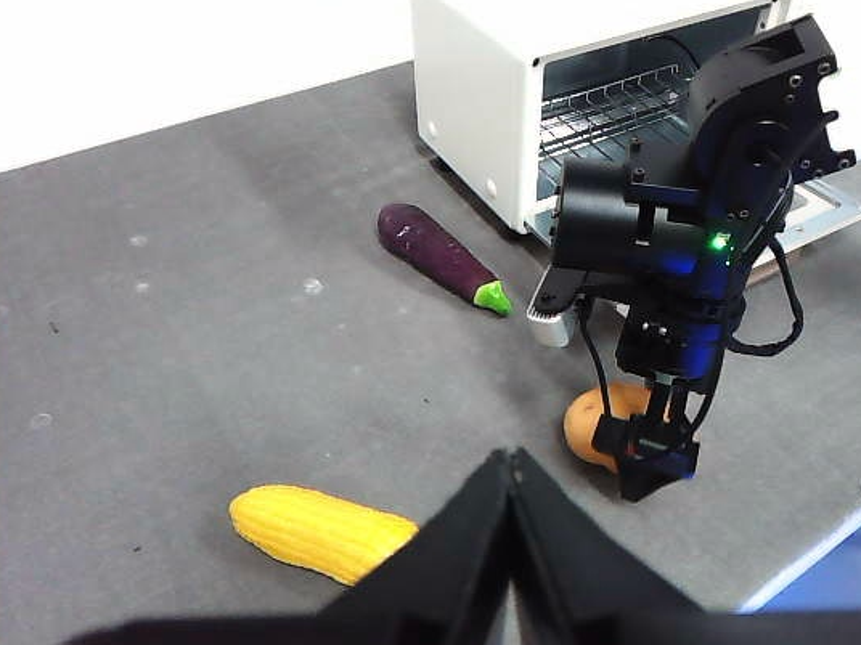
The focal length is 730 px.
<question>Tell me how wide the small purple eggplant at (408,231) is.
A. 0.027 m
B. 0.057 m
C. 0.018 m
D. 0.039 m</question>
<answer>D</answer>
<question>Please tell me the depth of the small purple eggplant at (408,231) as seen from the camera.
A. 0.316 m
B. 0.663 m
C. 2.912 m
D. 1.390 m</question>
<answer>B</answer>
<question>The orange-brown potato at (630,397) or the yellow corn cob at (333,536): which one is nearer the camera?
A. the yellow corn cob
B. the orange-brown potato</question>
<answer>A</answer>
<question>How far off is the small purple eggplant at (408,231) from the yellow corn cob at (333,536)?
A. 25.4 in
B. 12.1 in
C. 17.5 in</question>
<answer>B</answer>
